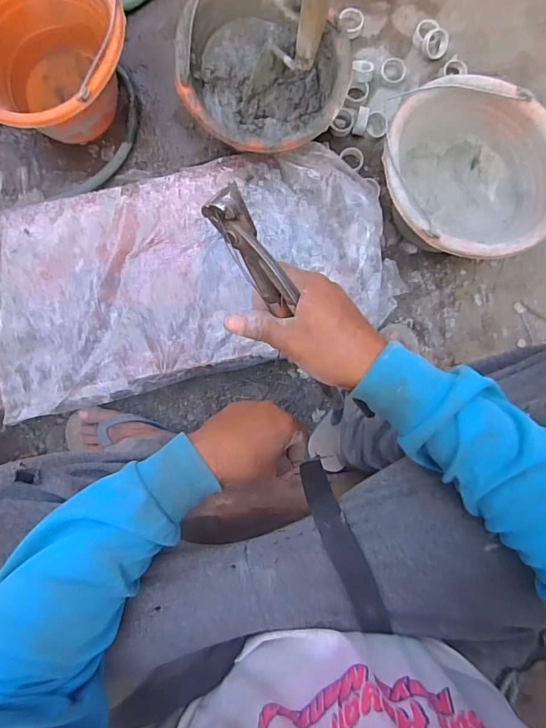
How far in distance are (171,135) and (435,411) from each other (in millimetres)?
728

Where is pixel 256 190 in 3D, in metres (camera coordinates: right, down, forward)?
(-0.027, -0.276, 0.733)

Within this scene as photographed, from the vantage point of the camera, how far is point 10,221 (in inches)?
28.40

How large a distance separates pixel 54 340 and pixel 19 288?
0.101m

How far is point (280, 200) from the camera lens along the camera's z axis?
0.735 metres

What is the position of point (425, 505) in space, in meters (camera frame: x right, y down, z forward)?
(0.128, 0.120, 0.381)

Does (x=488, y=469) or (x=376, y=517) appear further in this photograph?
(x=376, y=517)

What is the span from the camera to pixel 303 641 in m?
0.382

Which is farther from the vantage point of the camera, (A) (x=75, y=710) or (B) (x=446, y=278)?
(B) (x=446, y=278)

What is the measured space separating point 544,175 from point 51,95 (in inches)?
31.66

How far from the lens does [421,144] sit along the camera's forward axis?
2.412 ft

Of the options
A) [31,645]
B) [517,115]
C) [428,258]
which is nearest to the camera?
[31,645]

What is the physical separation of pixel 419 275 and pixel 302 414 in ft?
1.044

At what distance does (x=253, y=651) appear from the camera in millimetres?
408

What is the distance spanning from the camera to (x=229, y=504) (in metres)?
0.679

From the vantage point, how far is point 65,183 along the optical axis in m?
0.796

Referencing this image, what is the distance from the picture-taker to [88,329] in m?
0.711

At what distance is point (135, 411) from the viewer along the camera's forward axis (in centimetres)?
77.2

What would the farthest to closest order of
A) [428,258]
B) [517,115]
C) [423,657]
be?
[428,258]
[517,115]
[423,657]

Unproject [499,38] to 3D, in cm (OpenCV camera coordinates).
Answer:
(40.1, -57.7, 83.2)

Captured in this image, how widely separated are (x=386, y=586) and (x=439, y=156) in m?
0.678

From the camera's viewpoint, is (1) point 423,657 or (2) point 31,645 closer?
(2) point 31,645

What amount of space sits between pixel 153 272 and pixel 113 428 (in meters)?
0.262
